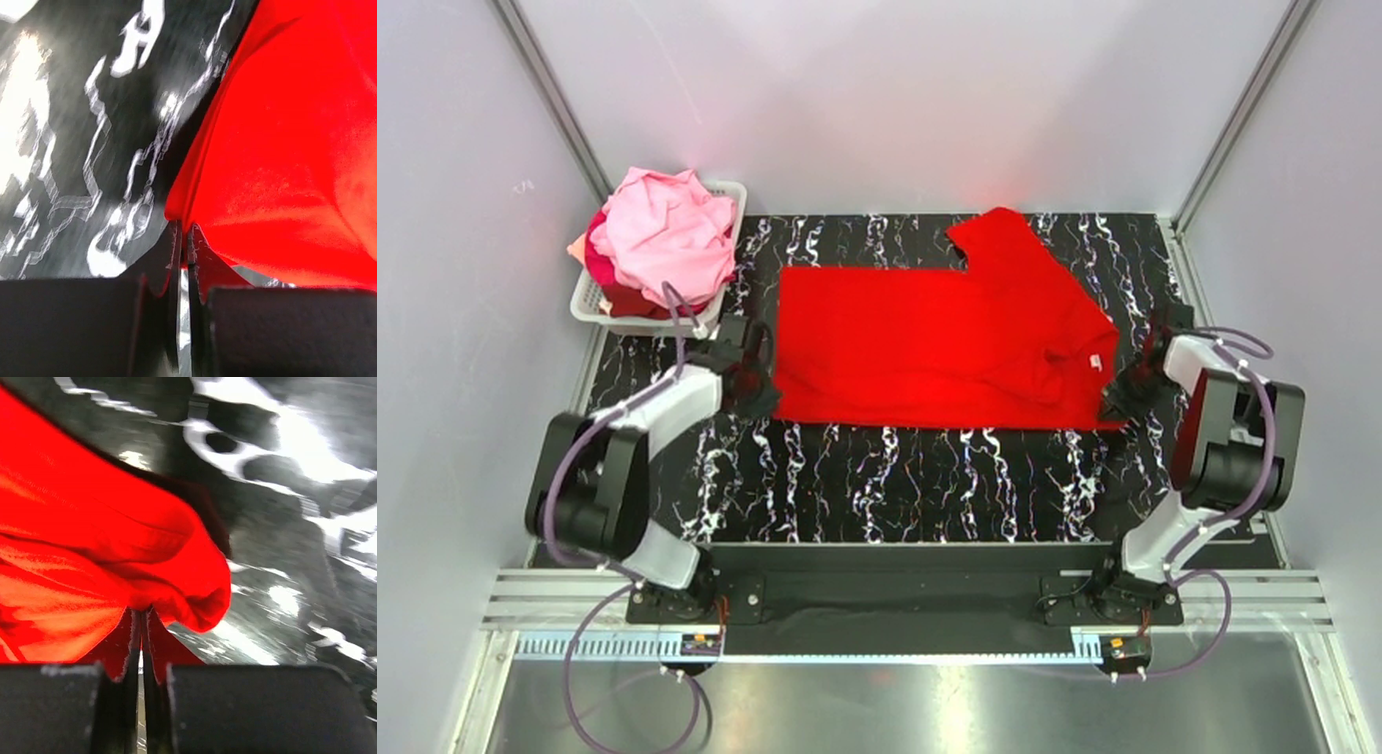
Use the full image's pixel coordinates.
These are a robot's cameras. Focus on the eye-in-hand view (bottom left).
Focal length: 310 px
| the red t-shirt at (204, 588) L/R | right |
